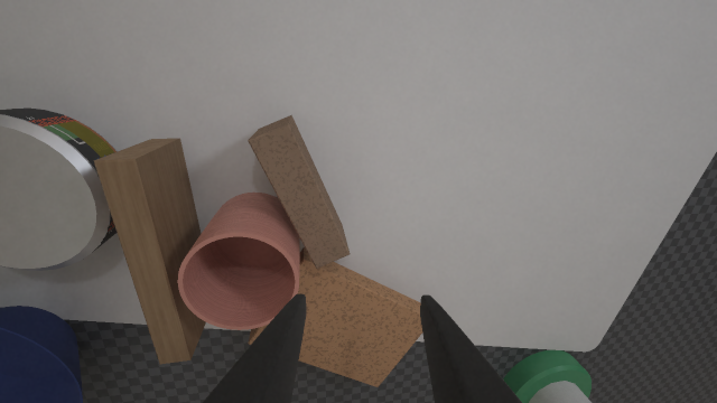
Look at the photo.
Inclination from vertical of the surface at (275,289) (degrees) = 1
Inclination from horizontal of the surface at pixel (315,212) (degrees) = 0
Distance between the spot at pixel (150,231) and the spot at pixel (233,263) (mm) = 75
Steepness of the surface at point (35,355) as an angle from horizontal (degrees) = 0
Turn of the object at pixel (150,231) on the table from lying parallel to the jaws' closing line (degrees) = 90
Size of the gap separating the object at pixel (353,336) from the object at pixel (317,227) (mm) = 11
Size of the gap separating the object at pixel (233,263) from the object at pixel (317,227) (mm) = 4
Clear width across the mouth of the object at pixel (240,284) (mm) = 55
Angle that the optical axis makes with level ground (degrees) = 67
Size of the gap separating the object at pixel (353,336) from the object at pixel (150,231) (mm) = 35
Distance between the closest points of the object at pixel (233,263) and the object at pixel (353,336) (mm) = 5
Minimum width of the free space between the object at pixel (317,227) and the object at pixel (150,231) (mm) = 46
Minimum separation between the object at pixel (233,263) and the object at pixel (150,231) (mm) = 7
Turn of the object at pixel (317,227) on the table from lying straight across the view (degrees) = 69
